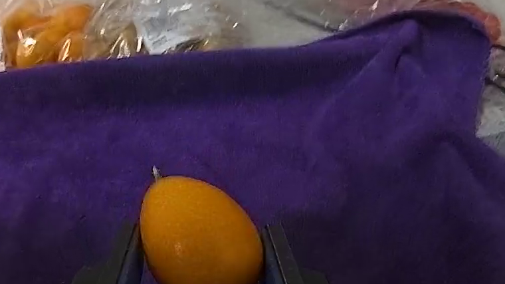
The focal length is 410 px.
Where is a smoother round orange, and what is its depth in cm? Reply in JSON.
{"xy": [201, 243], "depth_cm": 10.0}
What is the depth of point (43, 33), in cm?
29.0
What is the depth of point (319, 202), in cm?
17.4
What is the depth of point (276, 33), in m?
0.26
